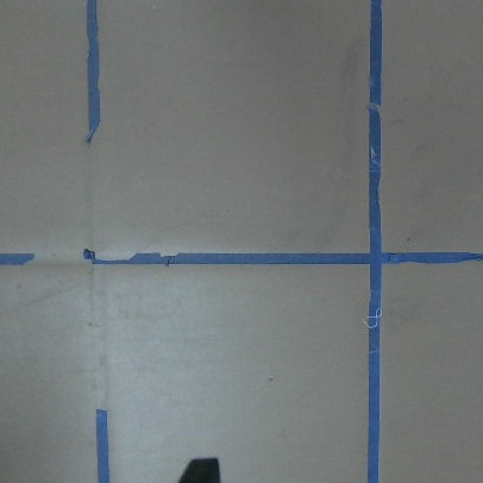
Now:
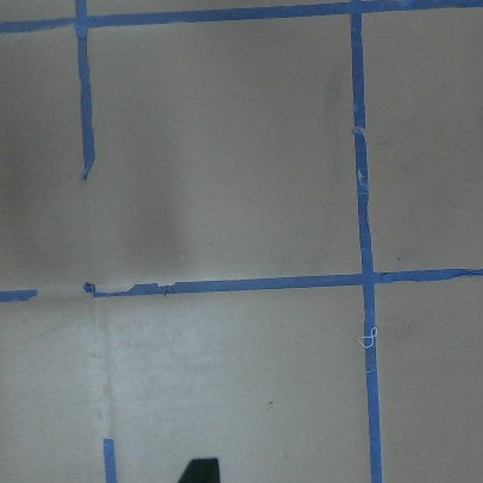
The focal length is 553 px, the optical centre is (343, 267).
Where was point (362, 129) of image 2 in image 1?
[377, 105]
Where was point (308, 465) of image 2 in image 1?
[305, 444]
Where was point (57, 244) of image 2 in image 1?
[57, 207]
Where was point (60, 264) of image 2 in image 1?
[59, 228]
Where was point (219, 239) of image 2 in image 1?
[225, 211]
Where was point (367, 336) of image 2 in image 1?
[371, 316]
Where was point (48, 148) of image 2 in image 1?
[51, 107]
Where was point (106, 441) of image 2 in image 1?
[99, 412]
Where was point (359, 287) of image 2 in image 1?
[366, 266]
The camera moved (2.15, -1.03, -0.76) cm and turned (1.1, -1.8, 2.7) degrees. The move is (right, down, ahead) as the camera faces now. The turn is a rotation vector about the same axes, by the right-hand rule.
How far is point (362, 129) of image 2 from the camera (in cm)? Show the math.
Same point in image 1: (377, 105)
Lens distortion: small
With the camera's turn undone = (377, 105) rotated by (-1.1, 1.8, -2.7) degrees = (387, 114)
Parallax in x = 387 − 362 = 25 px
Pixels from centre = 387 − 343 = 44 px
Depth = (focal length × move right − pixels from centre × move ahead) / parallax = (553 × 2.15 − 44 × (-0.76)) / 25 = (1188.95 − (-33.44)) / 25 = 1222.39 / 25 = 48.9 cm
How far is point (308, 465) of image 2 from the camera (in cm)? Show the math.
Same point in image 1: (305, 444)
Lens distortion: small
With the camera's turn undone = (305, 444) rotated by (-1.1, 1.8, -2.7) degrees = (331, 457)
Parallax in x = 331 − 308 = 23 px
Pixels from centre = 331 − 343 = -12 px
Depth = (focal length × move right − pixels from centre × move ahead) / parallax = (553 × 2.15 − (-12) × (-0.76)) / 23 = (1188.95 − 9.12) / 23 = 1179.83 / 23 = 51.3 cm
